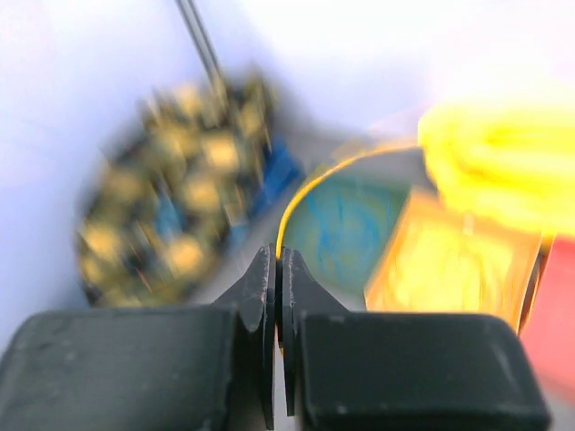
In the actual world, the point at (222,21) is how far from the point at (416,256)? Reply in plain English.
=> The point at (416,256) lies at a distance from the point at (222,21) of about 59.7cm.
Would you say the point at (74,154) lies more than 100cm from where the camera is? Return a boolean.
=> False
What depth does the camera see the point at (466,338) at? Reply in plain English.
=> From where the picture was taken, the point at (466,338) is about 3.2cm away.
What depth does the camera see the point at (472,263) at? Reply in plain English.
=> The range from the camera to the point at (472,263) is 54.6cm.
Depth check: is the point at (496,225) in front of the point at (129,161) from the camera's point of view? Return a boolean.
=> True
